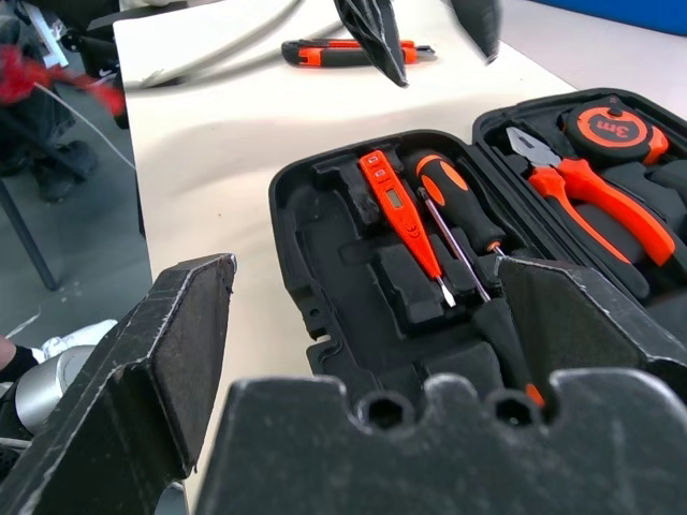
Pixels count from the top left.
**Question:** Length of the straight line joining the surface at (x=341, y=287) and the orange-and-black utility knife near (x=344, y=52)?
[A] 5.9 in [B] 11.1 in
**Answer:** B

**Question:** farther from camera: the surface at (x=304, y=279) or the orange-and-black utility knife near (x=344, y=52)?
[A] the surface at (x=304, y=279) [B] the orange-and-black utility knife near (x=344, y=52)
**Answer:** B

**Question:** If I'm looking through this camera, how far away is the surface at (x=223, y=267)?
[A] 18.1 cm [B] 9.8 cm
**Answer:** B

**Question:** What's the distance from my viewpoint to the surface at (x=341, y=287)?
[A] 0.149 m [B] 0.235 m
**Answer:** B

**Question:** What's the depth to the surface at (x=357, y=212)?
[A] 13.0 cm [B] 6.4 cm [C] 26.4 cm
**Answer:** C

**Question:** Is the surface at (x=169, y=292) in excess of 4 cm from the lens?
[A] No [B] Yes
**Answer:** B

